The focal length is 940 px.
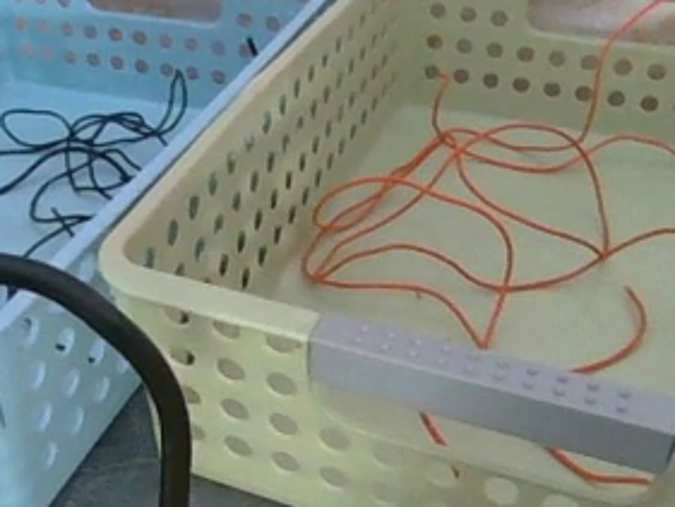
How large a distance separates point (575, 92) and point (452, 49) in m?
0.062

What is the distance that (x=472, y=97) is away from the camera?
0.480 meters

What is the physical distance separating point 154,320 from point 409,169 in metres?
0.212

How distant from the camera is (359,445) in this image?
0.814 feet

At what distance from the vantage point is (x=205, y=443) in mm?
272

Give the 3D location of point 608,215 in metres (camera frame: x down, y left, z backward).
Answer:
(-0.016, -0.112, -0.406)

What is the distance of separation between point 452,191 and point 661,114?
111 mm

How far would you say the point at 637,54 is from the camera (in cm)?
44.4

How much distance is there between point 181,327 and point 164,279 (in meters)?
0.017

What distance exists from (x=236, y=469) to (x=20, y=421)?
0.220 feet

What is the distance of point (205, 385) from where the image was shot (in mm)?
255

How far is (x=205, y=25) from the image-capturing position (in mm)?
464

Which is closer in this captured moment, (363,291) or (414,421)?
(414,421)

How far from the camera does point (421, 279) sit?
366 millimetres

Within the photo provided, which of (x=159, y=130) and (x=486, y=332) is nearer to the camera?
(x=486, y=332)

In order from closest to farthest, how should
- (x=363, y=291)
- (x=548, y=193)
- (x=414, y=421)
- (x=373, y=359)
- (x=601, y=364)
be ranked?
(x=373, y=359) → (x=414, y=421) → (x=601, y=364) → (x=363, y=291) → (x=548, y=193)

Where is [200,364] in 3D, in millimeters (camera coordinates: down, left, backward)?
(30, 37, -250)

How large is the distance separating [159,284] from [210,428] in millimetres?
56

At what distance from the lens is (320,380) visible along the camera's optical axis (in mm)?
223

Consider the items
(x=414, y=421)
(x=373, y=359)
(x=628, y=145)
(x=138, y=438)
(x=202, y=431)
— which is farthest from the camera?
(x=628, y=145)

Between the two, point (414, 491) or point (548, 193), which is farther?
point (548, 193)

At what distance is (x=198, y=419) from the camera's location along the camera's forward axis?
265 mm

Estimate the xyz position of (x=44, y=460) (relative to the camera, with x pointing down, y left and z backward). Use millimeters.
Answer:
(59, 84, -260)
